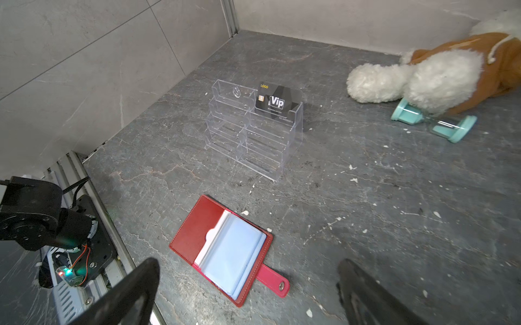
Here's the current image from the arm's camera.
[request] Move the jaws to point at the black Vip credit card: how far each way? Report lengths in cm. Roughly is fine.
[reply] Right 6 cm / up 4 cm
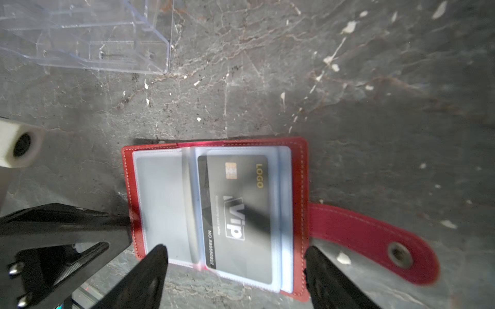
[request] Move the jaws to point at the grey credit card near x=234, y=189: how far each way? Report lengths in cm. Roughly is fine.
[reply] Left 0 cm / up 1 cm
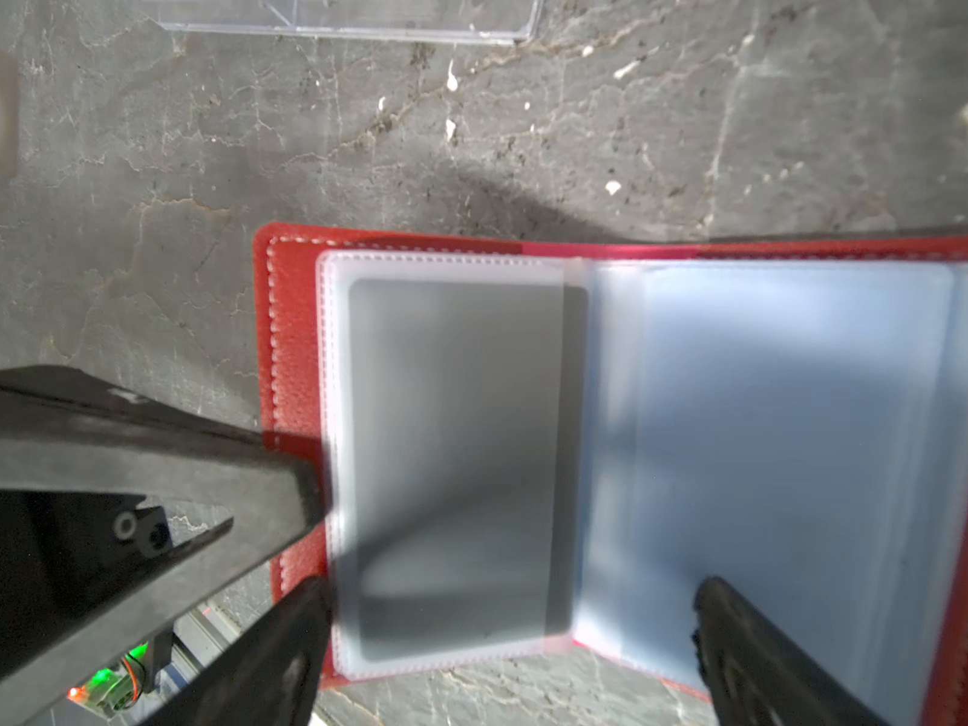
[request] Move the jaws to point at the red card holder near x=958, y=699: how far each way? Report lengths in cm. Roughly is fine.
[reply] Right 9 cm / down 0 cm
